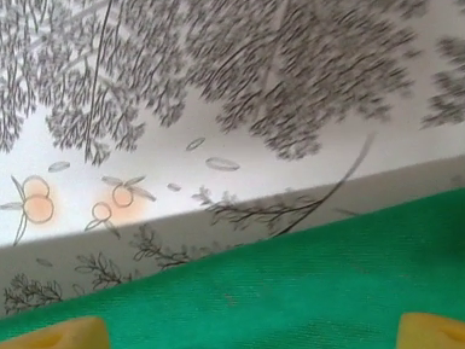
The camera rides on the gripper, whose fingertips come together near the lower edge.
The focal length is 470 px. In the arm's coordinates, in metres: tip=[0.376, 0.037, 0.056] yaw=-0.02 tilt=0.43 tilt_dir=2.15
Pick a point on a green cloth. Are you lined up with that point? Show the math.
Green cloth: pixel (256, 344)
Going straight down, the gripper lands at: (280, 284)
Gap right in the image ≈ -0.008 m
Gap up in the image ≈ -0.018 m
Image right, in the arm's axes = (cos(yaw), sin(yaw)) = (cos(-0.02), sin(-0.02)) = (1.000, -0.020)
Image up, in the arm's axes = (-sin(yaw), cos(yaw)) = (0.020, 1.000)
Move = gap right * image right + gap up * image up = -0.008 * (1.000, -0.020) + (-0.018) * (0.020, 1.000) = (-0.008, -0.018) m
Goal = tip + move = (0.376, 0.037) + (-0.008, -0.018) = (0.368, 0.019) m
Distance to move = sqrt((-0.008)^2 + (-0.018)^2) = 0.01970 m
Lined up (within 0.02 m)? 0.01970 < 0.02, so yes
